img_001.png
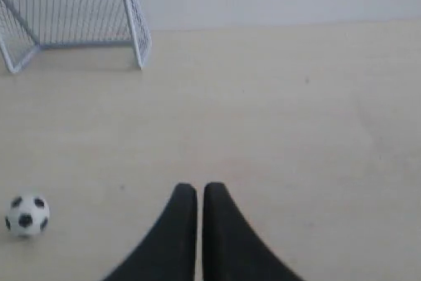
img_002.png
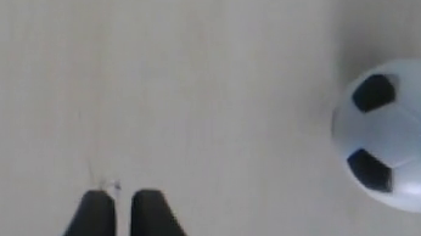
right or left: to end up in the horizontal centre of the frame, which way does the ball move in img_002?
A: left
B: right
A
